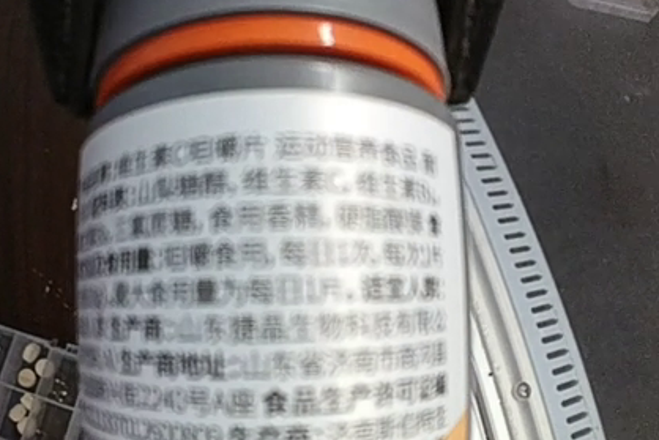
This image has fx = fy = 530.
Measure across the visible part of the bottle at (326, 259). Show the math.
Actual span ~ 4.5 cm
Edges: (79, 259), (464, 259)
Apparent span = 464 - 79 = 385 px
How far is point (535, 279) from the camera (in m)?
0.334
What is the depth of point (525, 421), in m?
0.293
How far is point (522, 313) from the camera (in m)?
0.323
